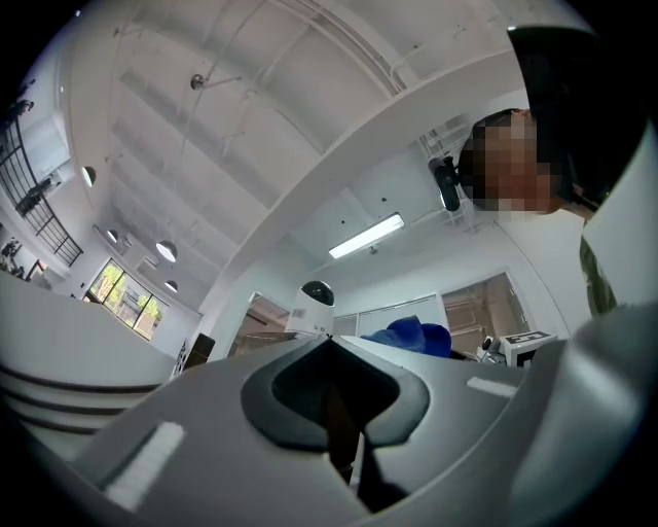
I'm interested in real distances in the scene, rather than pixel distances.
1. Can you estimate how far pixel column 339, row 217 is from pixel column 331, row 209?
The distance is about 22.7 centimetres.
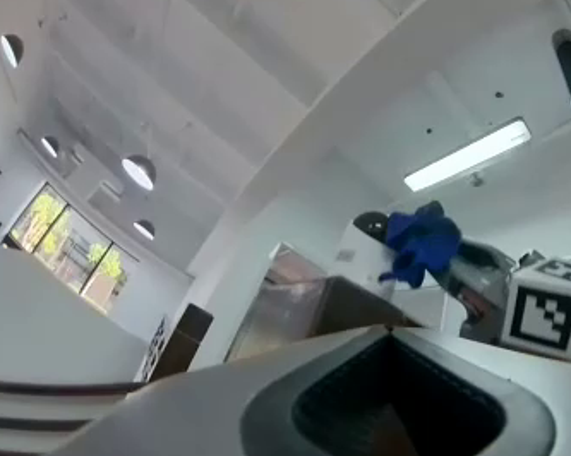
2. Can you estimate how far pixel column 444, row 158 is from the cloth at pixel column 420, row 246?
The distance is about 197.7 centimetres.
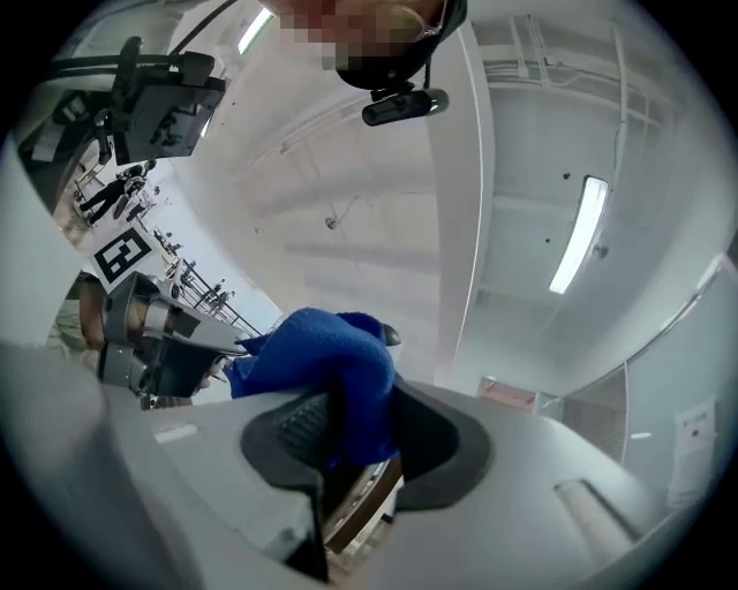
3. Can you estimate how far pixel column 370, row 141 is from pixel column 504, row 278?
The distance is about 283.8 centimetres.
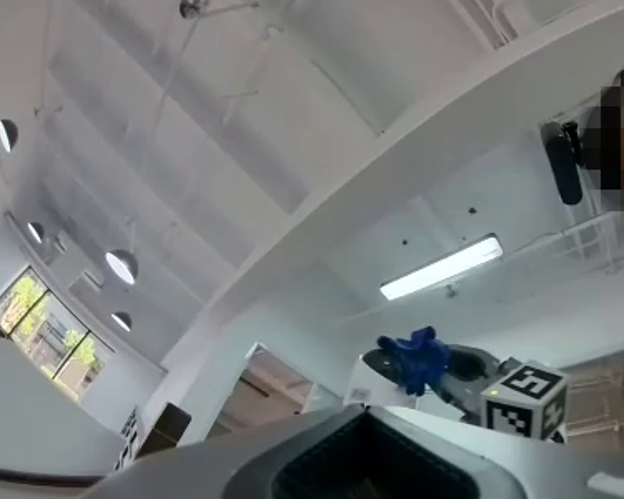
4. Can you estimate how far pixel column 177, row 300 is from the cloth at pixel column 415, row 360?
The distance is about 562.8 centimetres.
